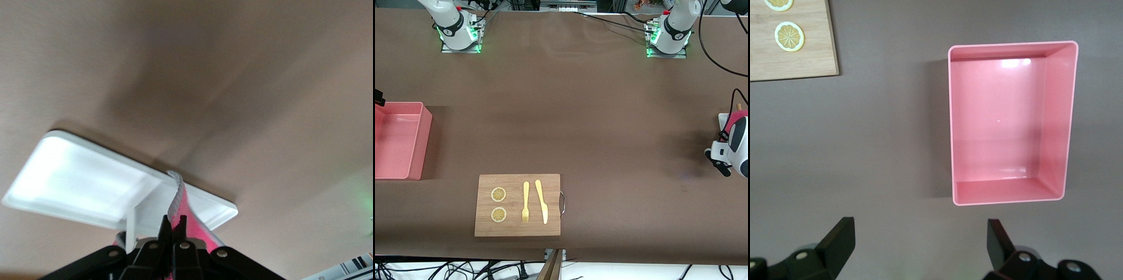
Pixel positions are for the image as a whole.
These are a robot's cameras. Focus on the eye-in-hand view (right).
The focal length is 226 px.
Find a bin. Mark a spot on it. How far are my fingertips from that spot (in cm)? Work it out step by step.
Where the fingertips would meet: pixel (923, 223), depth ≈ 16.4 cm
Bin: pixel (1010, 124), depth ≈ 54.2 cm
Forward = object depth - fingertip depth = 54.2 - 16.4 = 37.8 cm
Right of the fingertips ≈ 18.6 cm
Down from the fingertips ≈ -10.1 cm
Total distance = √(forward² + right² + down²) = √(37.8² + 18.6² + (-10.1)²) = 43.3 cm
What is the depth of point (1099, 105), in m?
0.535
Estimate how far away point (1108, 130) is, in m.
0.549
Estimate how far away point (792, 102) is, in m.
0.520
